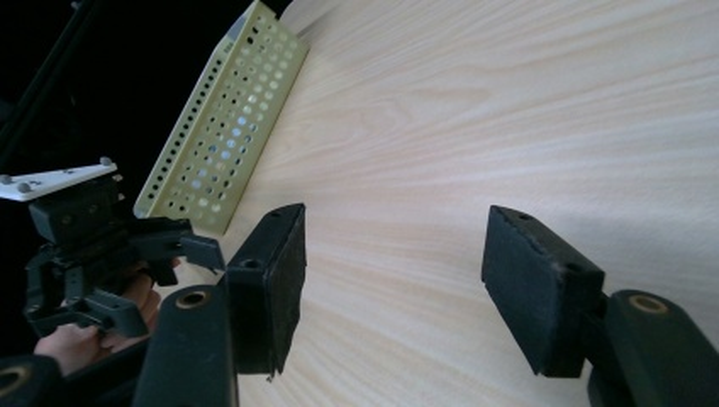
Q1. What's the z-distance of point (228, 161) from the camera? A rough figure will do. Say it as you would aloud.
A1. Seventeen inches

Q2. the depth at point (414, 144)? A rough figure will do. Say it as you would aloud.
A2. Nine inches

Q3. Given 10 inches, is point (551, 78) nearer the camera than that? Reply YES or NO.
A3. YES

